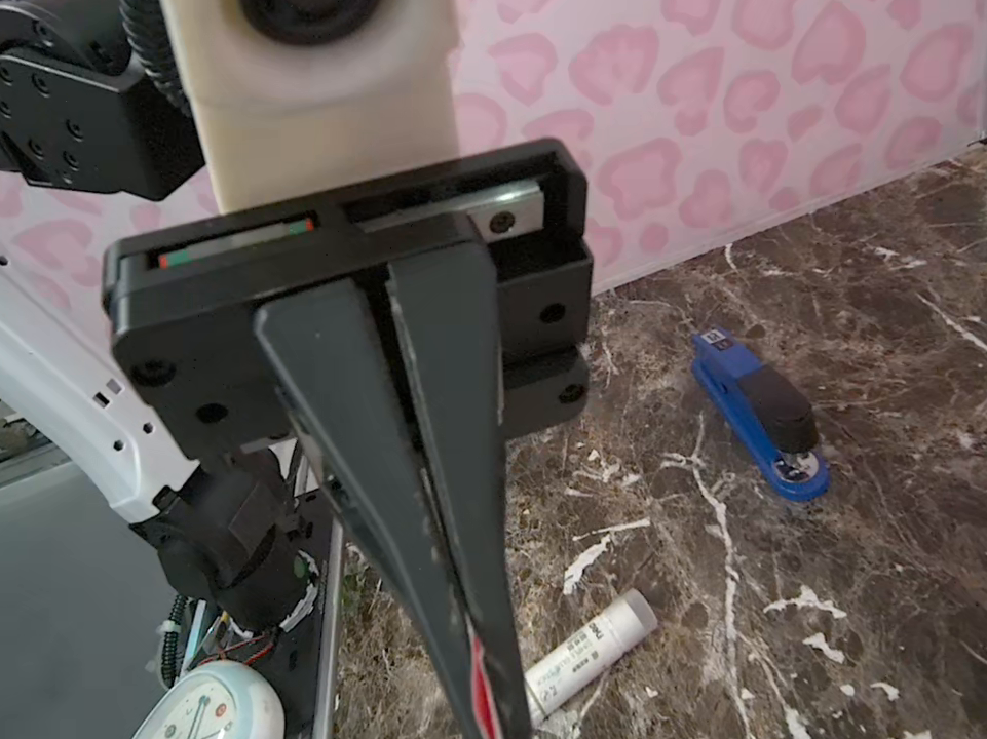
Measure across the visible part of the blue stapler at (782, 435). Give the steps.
Actual span ~ 13.9 cm
Endpoints: (711, 329), (822, 493)
Span in pixels = sqrt((822 - 711)**2 + (493 - 329)**2) = 198 px
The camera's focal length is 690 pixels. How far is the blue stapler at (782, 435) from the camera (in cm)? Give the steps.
Depth = focal length * actual span / span in pixels = 690 * 13.9 / 198 = 48.4 cm
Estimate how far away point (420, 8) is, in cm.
8.9
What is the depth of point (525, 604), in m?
0.47
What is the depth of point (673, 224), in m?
0.76
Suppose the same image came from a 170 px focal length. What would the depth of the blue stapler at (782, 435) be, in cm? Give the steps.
Depth = focal length * actual span / span in pixels = 170 * 13.9 / 198 = 11.9 cm
